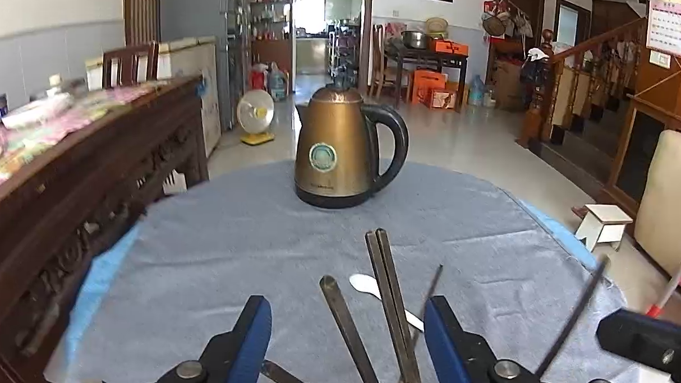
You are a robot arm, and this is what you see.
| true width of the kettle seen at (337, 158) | 20.4 centimeters. |
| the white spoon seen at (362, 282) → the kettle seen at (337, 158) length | 24.0 centimeters. |
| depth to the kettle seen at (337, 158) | 60.7 centimeters. |
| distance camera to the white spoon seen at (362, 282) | 47.1 centimeters. |
